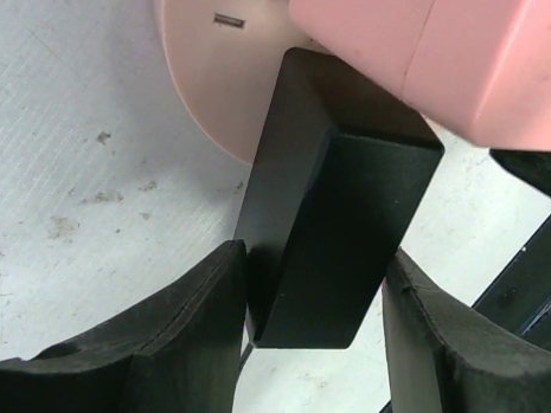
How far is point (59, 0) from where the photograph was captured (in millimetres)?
142

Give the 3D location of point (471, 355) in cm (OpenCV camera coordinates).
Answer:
(2.7, 2.1, 6.8)

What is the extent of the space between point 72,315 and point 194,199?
59mm

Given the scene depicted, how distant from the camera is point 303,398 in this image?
0.265m

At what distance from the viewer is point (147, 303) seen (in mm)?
101

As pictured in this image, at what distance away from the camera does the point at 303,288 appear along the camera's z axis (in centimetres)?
12.5

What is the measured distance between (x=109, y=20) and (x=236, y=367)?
10.2 centimetres

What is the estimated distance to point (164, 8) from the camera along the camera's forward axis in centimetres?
12.1

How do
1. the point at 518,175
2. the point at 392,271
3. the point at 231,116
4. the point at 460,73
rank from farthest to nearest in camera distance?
the point at 231,116, the point at 392,271, the point at 518,175, the point at 460,73

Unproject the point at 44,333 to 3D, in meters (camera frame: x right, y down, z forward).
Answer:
(-0.079, 0.044, 0.188)

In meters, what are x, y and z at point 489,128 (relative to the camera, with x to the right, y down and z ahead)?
(0.032, -0.012, 0.072)

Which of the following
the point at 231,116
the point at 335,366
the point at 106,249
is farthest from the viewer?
the point at 335,366

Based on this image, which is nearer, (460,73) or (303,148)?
(460,73)

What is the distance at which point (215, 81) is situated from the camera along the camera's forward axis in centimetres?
13.4

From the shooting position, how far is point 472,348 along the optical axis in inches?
2.82

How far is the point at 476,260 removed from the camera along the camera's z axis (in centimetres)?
27.1

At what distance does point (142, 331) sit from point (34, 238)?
0.100 m

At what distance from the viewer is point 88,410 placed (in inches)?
2.21

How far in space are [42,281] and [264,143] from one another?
93mm

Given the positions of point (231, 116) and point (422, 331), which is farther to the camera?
point (231, 116)

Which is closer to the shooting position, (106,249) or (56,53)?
(56,53)
